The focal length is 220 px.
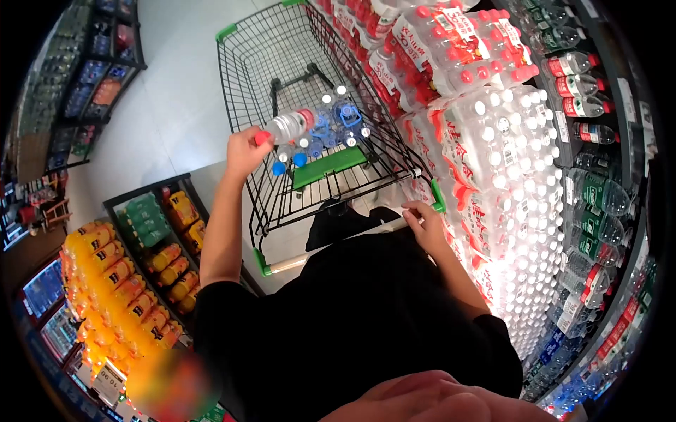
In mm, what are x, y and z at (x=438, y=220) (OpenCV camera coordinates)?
(205, 21, 408)

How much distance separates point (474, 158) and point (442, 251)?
0.25 metres

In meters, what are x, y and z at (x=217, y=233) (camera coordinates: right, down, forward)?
(-0.222, 0.043, 0.355)

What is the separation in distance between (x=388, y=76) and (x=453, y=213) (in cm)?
52.6

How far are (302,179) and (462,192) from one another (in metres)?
0.53

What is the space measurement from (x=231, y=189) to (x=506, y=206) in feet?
2.06

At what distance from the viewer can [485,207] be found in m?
0.50

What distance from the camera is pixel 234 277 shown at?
0.38 meters

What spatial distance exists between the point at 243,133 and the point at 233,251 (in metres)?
0.22

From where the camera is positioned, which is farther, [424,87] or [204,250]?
[424,87]

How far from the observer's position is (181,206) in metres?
1.20

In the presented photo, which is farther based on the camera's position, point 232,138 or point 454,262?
point 454,262

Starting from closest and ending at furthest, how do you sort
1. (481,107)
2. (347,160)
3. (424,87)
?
(481,107) < (424,87) < (347,160)

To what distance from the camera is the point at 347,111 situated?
69.0 centimetres

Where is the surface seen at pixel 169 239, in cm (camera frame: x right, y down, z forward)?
(-103.9, 18.0, 103.7)

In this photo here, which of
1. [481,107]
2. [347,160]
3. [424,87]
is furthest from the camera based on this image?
[347,160]

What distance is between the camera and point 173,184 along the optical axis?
1.22 metres

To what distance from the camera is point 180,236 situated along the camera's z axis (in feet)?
3.83

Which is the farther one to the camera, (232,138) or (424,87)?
(424,87)

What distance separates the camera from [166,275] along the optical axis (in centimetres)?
86.6

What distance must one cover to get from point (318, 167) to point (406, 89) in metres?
0.42

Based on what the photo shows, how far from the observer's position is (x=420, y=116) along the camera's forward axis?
62.9cm

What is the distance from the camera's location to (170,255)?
928 millimetres
